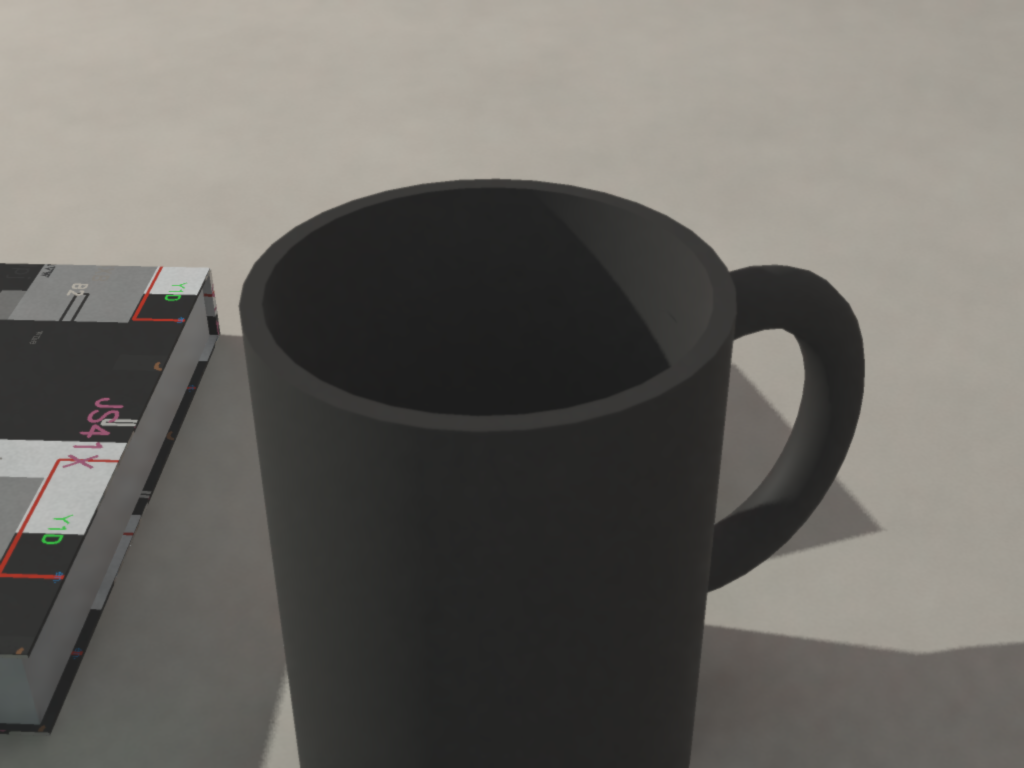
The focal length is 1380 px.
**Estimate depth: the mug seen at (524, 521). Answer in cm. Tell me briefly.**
The z-distance from the camera to the mug seen at (524, 521) is 16.3 centimeters.

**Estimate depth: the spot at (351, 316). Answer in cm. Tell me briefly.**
The z-distance from the camera to the spot at (351, 316) is 20.9 centimeters.

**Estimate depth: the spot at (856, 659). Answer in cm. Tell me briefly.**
The z-distance from the camera to the spot at (856, 659) is 24.5 centimeters.

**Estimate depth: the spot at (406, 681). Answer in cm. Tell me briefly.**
The z-distance from the camera to the spot at (406, 681) is 18.1 centimeters.

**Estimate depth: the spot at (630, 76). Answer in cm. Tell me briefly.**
The z-distance from the camera to the spot at (630, 76) is 47.4 centimeters.

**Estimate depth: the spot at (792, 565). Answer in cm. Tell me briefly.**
The z-distance from the camera to the spot at (792, 565) is 26.6 centimeters.

